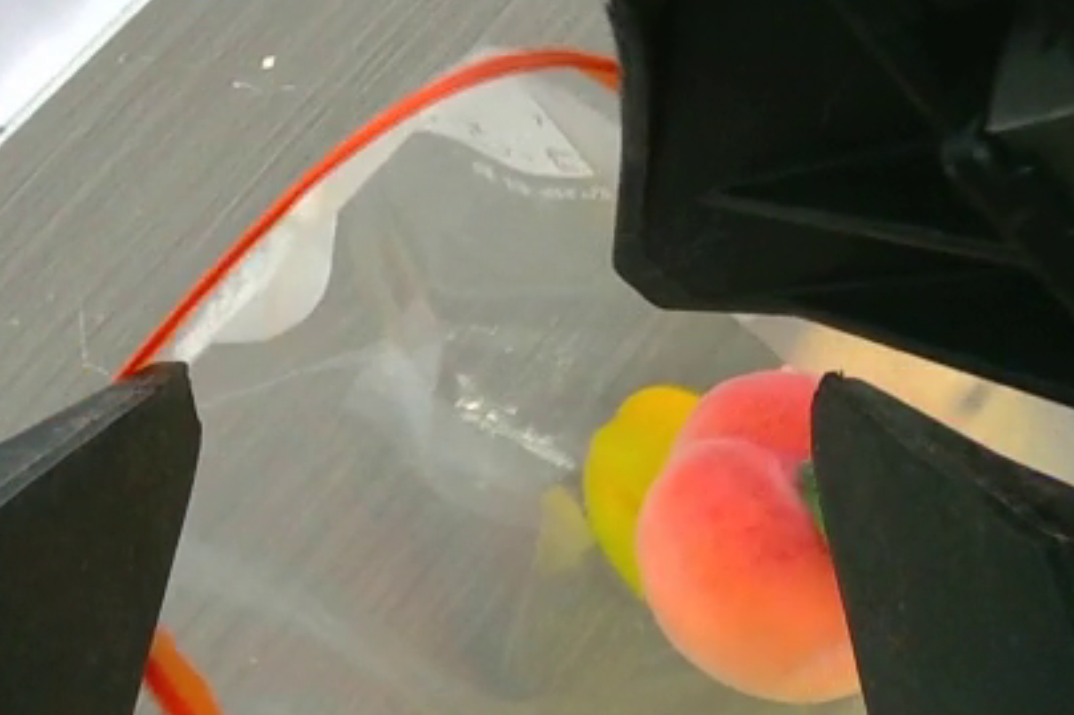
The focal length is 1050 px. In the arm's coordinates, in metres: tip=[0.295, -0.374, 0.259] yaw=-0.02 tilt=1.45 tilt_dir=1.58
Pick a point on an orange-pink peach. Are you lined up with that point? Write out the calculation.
Orange-pink peach: pixel (737, 572)
Where the gripper would land if lowered straight down: (699, 691)
Gap right in the picture ≈ 0.023 m
Gap up in the picture ≈ 0.006 m
Picture right, in the arm's axes = (cos(yaw), sin(yaw)) = (cos(-0.02), sin(-0.02)) = (1.000, -0.020)
Picture up, in the arm's axes = (-sin(yaw), cos(yaw)) = (0.020, 1.000)
Move = gap right × picture right + gap up × picture up = 0.023 × (1.000, -0.020) + 0.006 × (0.020, 1.000) = (0.023, 0.006) m
New position = tip + move = (0.295, -0.374) + (0.023, 0.006) = (0.318, -0.368) m
Distance to move = √(0.023² + 0.006²) = 0.024 m
Lined up (within 0.02 m)? 0.024 ≥ 0.02, so no
